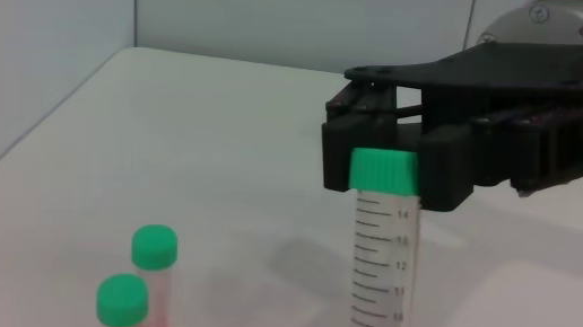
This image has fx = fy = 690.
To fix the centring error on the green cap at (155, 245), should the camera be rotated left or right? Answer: left
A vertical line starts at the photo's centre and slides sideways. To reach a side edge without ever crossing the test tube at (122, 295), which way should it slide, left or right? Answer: right
